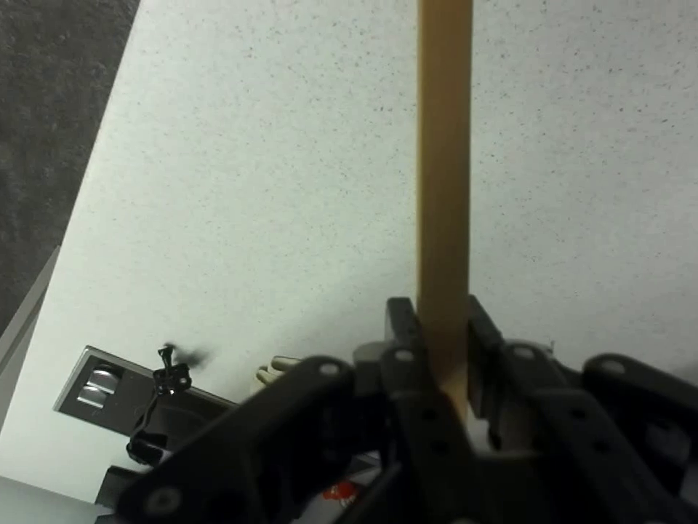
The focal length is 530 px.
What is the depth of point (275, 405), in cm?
10.8
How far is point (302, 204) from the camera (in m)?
0.45
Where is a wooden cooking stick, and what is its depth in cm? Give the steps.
Pixel: (443, 108)
Endpoints: (417, 209), (468, 209)
Size in pixels = 468 - 417 = 51 px
True size ~ 1.3 cm
Distance from the camera = focal length * true size / size in pixels = 530 * 1.3 / 51 = 13.5 cm
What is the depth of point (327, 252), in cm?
48.9
